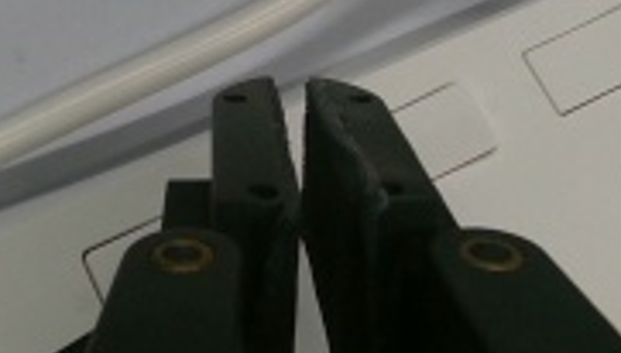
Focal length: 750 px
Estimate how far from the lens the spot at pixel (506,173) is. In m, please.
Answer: The camera is 0.134 m from the spot at pixel (506,173).
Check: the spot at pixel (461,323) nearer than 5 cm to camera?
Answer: no
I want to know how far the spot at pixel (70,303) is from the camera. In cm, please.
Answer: Roughly 11.0 cm.
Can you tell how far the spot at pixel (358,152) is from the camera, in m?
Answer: Maybe 0.086 m.
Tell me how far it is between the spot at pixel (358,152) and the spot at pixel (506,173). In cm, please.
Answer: Best guess: 5.6 cm.
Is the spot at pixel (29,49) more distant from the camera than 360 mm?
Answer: no
